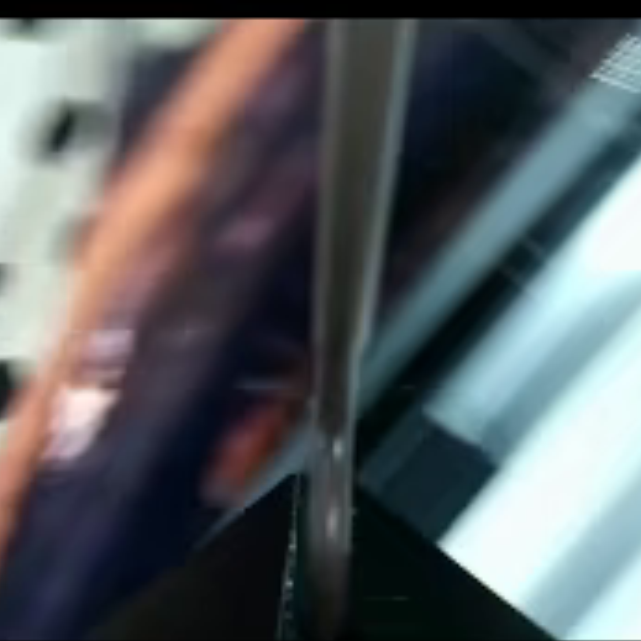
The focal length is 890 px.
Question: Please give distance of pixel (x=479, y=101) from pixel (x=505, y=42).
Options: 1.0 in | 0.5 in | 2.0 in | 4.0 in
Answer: 1.0 in

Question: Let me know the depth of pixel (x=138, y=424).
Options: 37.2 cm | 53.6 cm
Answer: 37.2 cm

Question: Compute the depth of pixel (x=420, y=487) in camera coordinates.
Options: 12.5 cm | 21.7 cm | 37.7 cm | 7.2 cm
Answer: 37.7 cm

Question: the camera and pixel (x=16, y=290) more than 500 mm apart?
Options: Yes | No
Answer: No

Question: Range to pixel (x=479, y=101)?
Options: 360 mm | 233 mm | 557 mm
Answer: 360 mm

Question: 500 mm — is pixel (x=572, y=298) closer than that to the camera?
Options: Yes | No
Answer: Yes

